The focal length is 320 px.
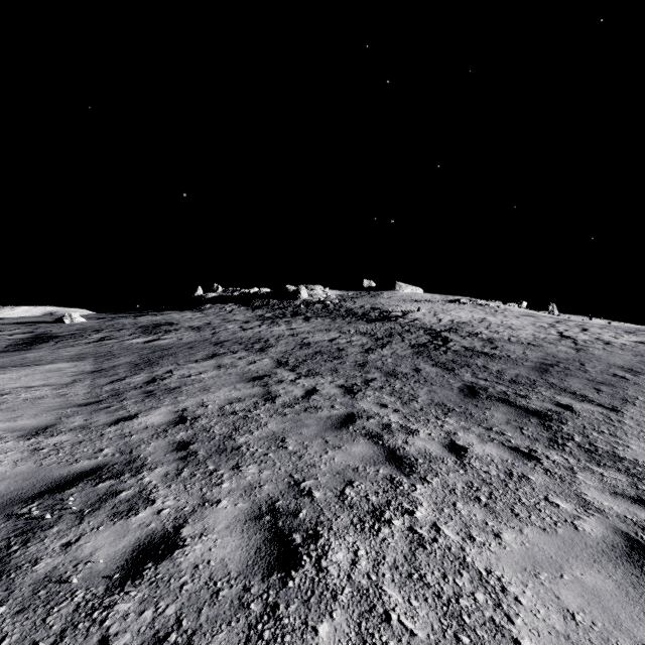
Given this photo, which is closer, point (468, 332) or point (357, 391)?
point (357, 391)

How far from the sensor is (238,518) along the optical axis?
9.95 ft

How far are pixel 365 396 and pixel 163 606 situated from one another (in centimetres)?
614

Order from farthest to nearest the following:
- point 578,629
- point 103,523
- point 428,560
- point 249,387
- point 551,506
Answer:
point 249,387
point 551,506
point 103,523
point 428,560
point 578,629

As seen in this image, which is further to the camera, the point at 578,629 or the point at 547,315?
the point at 547,315

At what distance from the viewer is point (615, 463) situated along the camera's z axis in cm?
475

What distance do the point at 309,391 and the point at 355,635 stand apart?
6.37m

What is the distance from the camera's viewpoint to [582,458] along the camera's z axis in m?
4.91

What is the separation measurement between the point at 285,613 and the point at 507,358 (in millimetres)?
12335

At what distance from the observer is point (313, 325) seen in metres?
23.0

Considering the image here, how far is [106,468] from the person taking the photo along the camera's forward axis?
13.4ft

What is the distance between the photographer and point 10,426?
5457 mm

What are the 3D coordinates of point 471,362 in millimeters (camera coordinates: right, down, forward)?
(5348, 1432, 11602)

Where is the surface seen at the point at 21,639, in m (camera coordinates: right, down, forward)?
(-1.75, 1.85, 1.88)

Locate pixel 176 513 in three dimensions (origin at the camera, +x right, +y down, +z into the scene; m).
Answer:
(-1.41, 1.84, 3.11)

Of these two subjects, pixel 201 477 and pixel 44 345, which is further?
pixel 44 345

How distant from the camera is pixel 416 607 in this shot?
84.1 inches

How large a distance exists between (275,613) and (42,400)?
26.3 feet

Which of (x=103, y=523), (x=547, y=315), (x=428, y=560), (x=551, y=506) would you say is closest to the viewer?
(x=428, y=560)

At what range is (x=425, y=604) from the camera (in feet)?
7.10

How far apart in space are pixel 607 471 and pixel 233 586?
5139 mm

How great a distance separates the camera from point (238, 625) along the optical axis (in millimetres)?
1968

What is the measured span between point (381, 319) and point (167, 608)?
24176 mm
